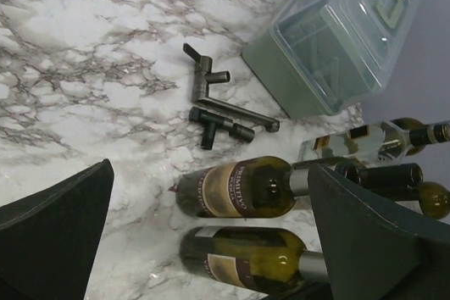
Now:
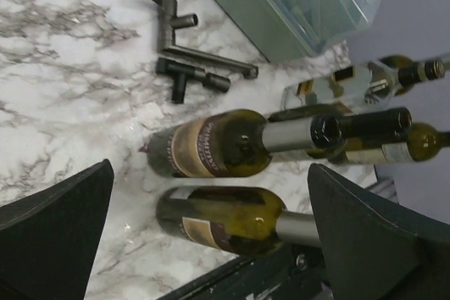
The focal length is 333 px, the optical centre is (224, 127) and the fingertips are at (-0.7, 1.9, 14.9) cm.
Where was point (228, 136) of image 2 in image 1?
[257, 179]
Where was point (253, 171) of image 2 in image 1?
[278, 213]
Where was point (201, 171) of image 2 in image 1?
[229, 211]
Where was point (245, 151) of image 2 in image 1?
[272, 193]
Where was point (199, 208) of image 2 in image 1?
[221, 248]
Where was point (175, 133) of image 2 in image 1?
[206, 175]
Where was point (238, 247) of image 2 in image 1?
[262, 284]
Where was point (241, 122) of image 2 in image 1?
[269, 168]
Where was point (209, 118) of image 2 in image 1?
[239, 162]
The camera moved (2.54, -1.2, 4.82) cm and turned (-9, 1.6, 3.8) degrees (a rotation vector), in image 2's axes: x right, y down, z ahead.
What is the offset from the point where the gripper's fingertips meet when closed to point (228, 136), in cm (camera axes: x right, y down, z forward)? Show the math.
Match in image 1: (257, 179)
Lens distortion: small
With the camera's turn undone = (257, 179) rotated by (9, -1.6, -3.8) degrees = (249, 124)
Shift in x = 249 - 228 = 21 px
Pixels from centre = 249 - 224 = 25 px
Depth = (focal length · move right - pixels from centre · move ahead) / shift = (333 · 2.54 - 25 · 4.82) / 21 = (845.82 - 120.5) / 21 = 725.32 / 21 = 34.5 cm
Right of the camera = (x - centre x) · depth / focal length = (228 - 224) · 34.5 / 333 = 0.4 cm
Down from the camera = (y - centre y) · depth / focal length = (136 - 127) · 34.5 / 333 = 0.9 cm
From the fingertips = (right, down, depth) - fingertips = (0.4, 0.9, 34.5) - (-0.7, 1.9, 14.9) = (1.1, -1.0, 19.6) cm
Between the fingers? no
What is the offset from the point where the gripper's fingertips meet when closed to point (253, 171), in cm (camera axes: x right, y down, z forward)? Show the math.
Match in image 1: (278, 213)
Lens distortion: small
With the camera's turn undone = (278, 213) rotated by (9, -1.6, -3.8) degrees = (271, 155)
Shift in x = 271 - 253 = 18 px
Pixels from centre = 271 - 224 = 47 px
Depth = (focal length · move right - pixels from centre · move ahead) / shift = (333 · 2.54 - 47 · 4.82) / 18 = (845.82 - 226.54) / 18 = 619.28 / 18 = 34.4 cm
Right of the camera = (x - centre x) · depth / focal length = (253 - 224) · 34.4 / 333 = 3.0 cm
Down from the camera = (y - centre y) · depth / focal length = (171 - 127) · 34.4 / 333 = 4.5 cm
From the fingertips = (right, down, depth) - fingertips = (3.0, 4.5, 34.4) - (-0.7, 1.9, 14.9) = (3.7, 2.6, 19.5) cm
Between the fingers? no
